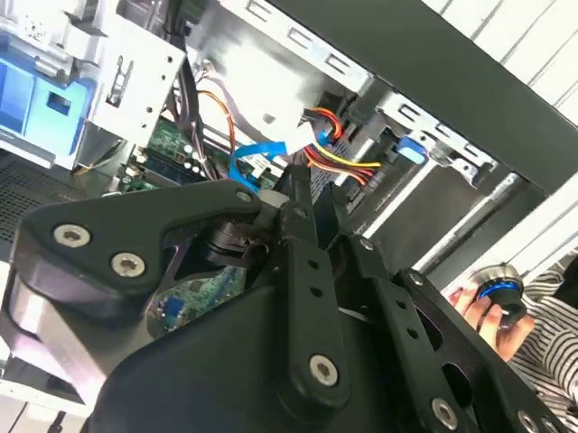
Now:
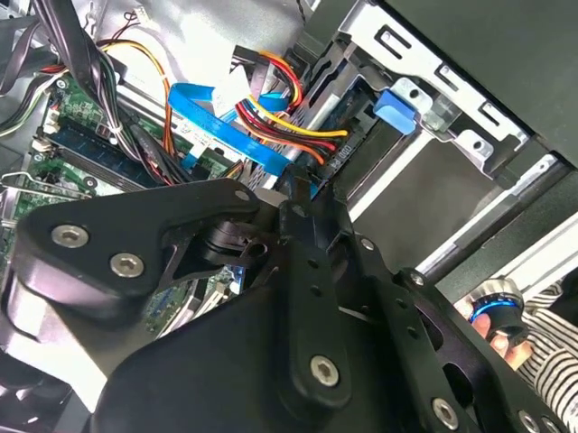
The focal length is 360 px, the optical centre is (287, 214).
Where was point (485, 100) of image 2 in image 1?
[467, 142]
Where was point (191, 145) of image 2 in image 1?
[253, 168]
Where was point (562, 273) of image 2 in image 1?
[555, 259]
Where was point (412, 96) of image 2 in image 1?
[422, 139]
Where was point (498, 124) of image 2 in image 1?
[477, 156]
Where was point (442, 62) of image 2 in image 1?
[439, 122]
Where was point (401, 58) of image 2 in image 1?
[414, 121]
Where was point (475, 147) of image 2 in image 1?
[465, 169]
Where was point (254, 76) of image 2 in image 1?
[316, 126]
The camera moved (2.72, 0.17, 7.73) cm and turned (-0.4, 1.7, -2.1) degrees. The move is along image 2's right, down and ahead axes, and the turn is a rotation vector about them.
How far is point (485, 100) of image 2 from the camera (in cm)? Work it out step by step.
In image 1: (467, 142)
Lens distortion: small
With the camera's turn undone = (467, 142) rotated by (0.4, -1.7, 2.1) degrees = (457, 147)
Parallax in y = 147 - 100 = 47 px
Pixels from centre = 147 - 214 = -67 px
Depth = (focal length * move down - pixels from centre * move ahead) / parallax = (360 * 0.17 - (-67) * 7.73) / 47 = (61.2 - (-517.91)) / 47 = 579.11 / 47 = 12.3 cm
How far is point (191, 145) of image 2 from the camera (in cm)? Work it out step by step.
In image 1: (253, 168)
Lens distortion: small
With the camera's turn undone = (253, 168) rotated by (0.4, -1.7, 2.1) degrees = (244, 164)
Parallax in x = 244 - 191 = 53 px
Pixels from centre = 244 - 287 = -43 px
Depth = (focal length * move right - pixels from centre * move ahead) / parallax = (360 * 2.72 - (-43) * 7.73) / 53 = (979.2 - (-332.39)) / 53 = 1311.59 / 53 = 24.7 cm
